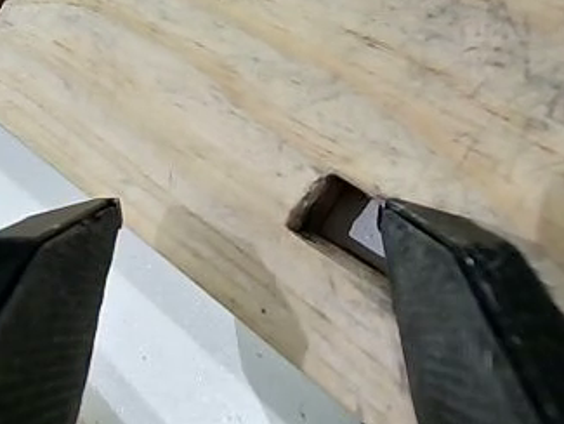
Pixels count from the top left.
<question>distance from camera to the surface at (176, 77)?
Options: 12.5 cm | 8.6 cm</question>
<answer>12.5 cm</answer>
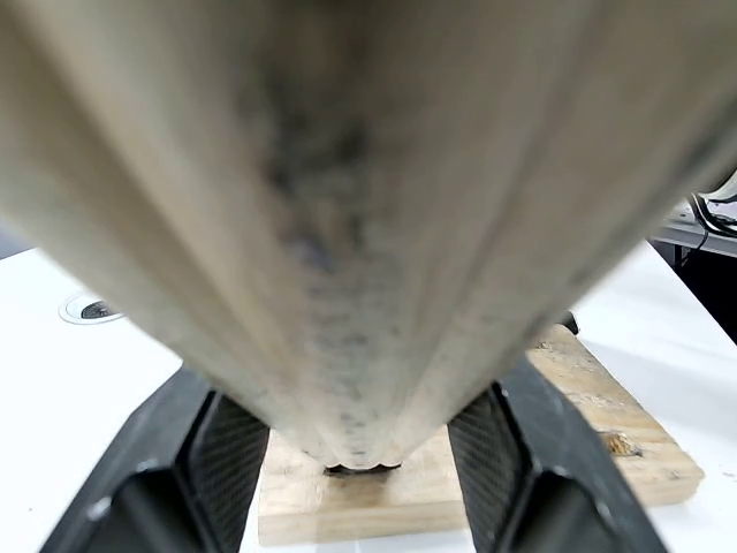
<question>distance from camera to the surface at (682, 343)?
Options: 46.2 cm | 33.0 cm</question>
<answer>33.0 cm</answer>
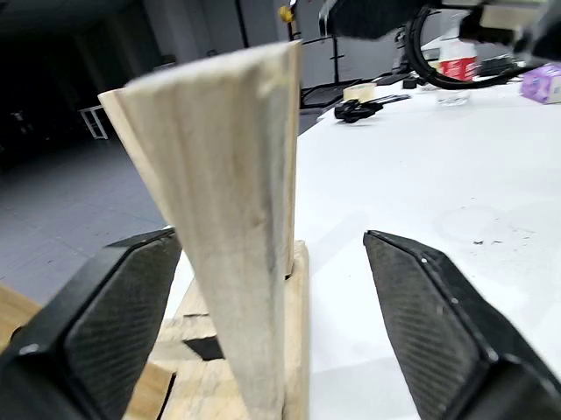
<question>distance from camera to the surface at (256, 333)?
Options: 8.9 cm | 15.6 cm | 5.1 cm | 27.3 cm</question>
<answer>8.9 cm</answer>
